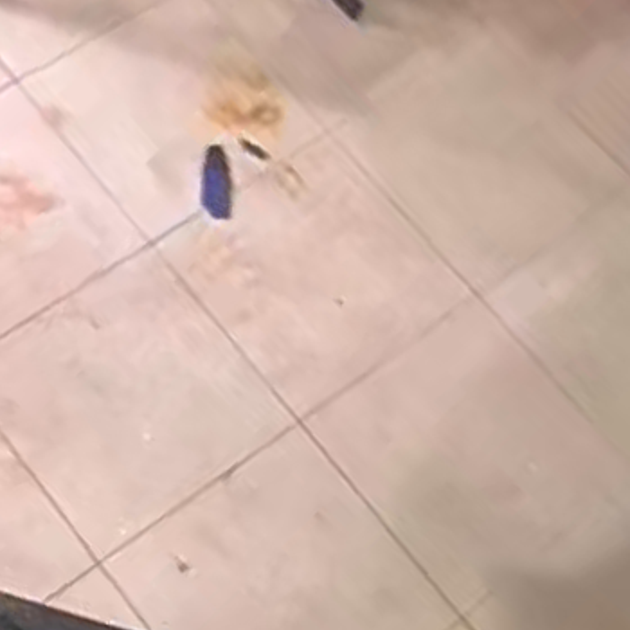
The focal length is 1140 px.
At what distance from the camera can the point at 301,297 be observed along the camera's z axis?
1.440 meters

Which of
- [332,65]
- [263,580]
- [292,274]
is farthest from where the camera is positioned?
[332,65]

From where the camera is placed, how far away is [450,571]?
1.268m

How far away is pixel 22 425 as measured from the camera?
132.2cm

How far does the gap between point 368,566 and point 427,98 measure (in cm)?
66.3

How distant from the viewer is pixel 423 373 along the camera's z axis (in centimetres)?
140.9

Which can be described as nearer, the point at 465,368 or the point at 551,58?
the point at 465,368

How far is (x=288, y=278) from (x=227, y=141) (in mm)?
208

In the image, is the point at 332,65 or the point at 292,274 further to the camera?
the point at 332,65

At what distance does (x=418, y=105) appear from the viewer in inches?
63.32

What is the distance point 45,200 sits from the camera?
1.444 m

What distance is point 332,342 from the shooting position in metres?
1.421

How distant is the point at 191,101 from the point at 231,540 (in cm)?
59.5

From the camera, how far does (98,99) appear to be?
5.028ft

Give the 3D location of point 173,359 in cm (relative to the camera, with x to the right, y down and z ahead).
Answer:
(-17.2, 5.3, 139.0)

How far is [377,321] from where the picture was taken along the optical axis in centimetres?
144.3

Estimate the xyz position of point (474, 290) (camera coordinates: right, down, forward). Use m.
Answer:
(0.199, -0.028, 1.491)

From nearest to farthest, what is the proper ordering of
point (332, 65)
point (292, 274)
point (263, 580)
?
point (263, 580), point (292, 274), point (332, 65)

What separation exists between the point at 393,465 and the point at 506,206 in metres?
0.413

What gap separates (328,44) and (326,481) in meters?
0.640

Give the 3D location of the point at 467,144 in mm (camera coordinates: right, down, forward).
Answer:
(198, -222, 1591)

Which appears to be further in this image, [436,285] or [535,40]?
[535,40]

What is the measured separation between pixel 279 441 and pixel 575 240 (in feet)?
1.598
